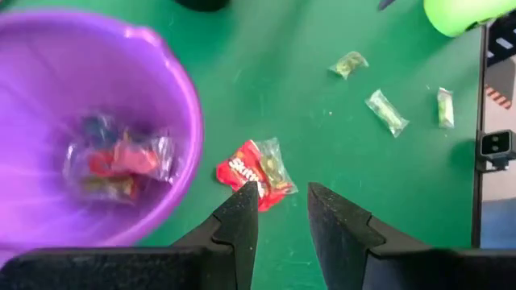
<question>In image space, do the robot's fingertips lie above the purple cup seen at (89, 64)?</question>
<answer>No.</answer>
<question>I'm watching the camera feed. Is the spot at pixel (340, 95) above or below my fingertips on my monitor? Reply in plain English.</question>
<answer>In the 2D image, the spot at pixel (340, 95) is above the fingertips.</answer>
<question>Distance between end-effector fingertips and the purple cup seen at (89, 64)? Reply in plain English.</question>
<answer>Something like 20.2 cm.</answer>
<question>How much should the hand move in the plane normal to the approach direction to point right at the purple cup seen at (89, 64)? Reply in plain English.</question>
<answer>Go 15.1 cm to the left and 4.7 cm up.</answer>
